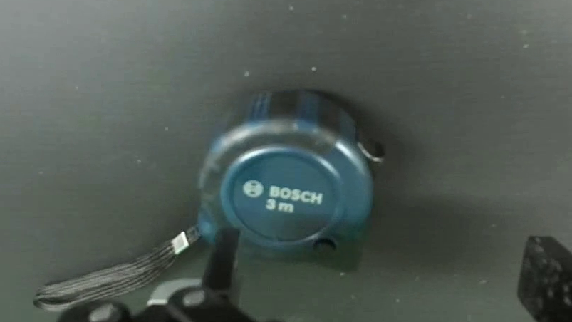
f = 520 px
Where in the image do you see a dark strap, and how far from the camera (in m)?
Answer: [109, 282], 0.24 m
